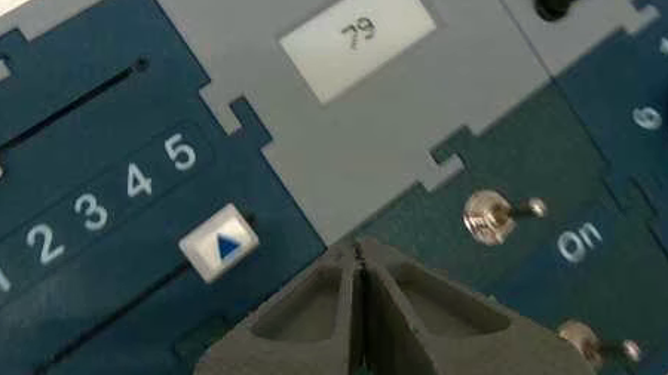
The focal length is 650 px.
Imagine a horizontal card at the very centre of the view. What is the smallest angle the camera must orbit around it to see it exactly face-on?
16°

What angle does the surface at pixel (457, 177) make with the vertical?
90°

